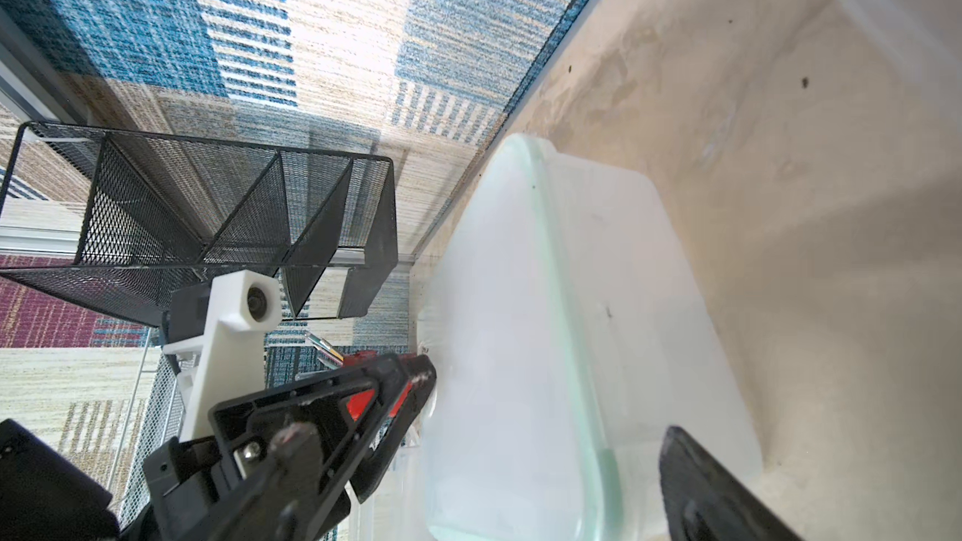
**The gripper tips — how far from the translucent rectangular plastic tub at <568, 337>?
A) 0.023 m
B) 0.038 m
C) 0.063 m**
B

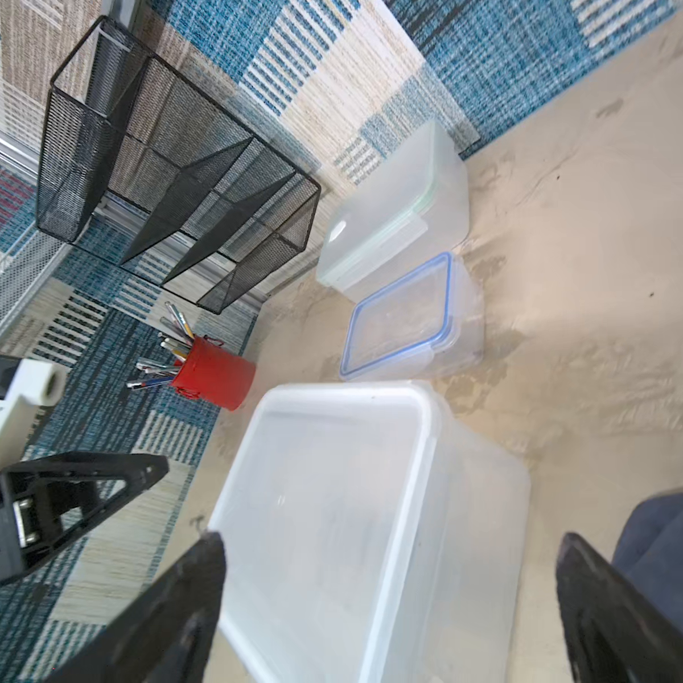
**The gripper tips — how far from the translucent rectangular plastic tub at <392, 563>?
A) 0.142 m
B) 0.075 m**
B

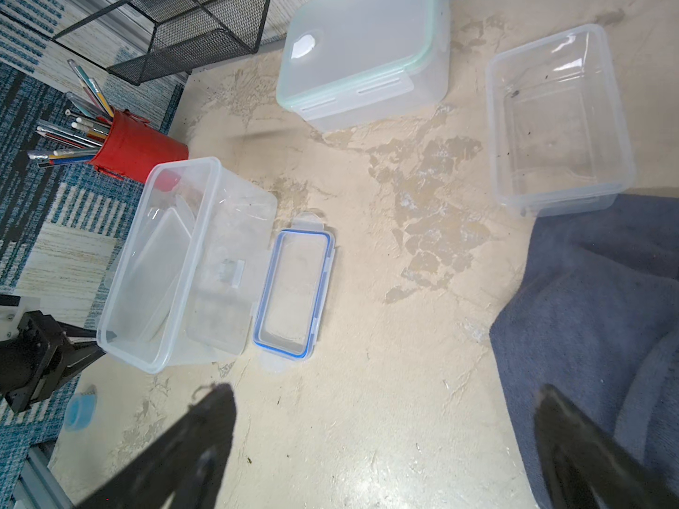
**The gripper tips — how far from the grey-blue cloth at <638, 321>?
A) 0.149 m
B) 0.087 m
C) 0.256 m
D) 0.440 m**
A

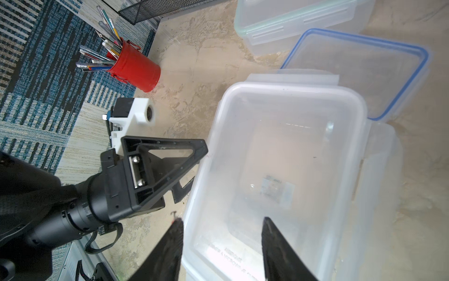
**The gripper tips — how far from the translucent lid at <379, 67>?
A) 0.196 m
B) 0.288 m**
B

